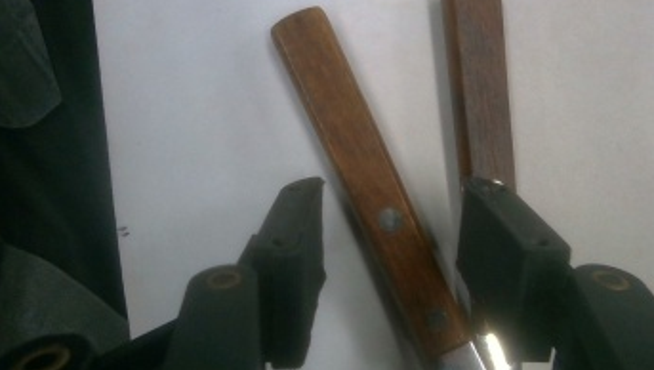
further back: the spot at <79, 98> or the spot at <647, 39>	spot at <79, 98>
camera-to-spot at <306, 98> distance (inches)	4.4
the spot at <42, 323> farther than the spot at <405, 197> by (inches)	2.4
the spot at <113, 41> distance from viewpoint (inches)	4.9
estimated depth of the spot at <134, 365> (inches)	2.5
